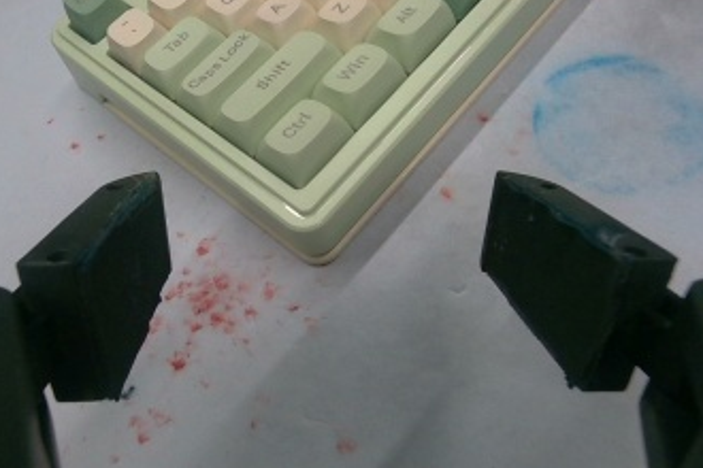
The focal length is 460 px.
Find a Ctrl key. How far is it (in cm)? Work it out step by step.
Location: (305, 126)
Opposite edges: (275, 168), (330, 113)
Size in pixels = √((330 − 275)² + (168 − 113)²) = 78 px
Real size ≈ 2.1 cm
Depth = focal length × real size ÷ size in pixels = 460 × 2.1 ÷ 78 = 12.4 cm
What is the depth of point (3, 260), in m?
0.167
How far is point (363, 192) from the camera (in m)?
0.125
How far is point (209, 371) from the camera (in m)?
0.129
